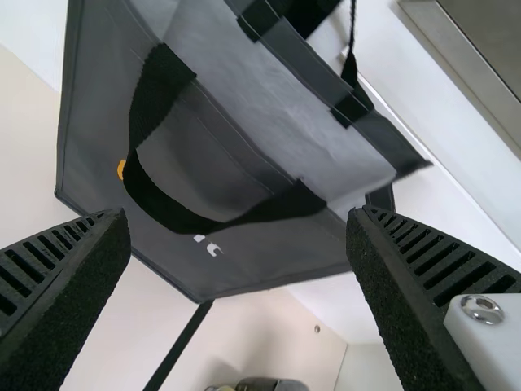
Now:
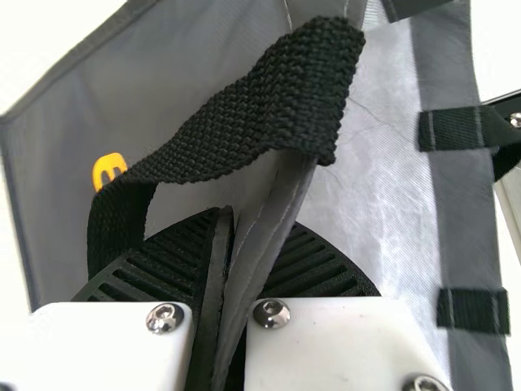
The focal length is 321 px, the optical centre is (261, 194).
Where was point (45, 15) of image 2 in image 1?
out of view
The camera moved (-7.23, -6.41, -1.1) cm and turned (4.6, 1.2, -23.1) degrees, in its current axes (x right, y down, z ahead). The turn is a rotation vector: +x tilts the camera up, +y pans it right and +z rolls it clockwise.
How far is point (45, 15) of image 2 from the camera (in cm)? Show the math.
Same point in image 1: out of view, so can't triangulate
Depth ≈ 47.0 cm
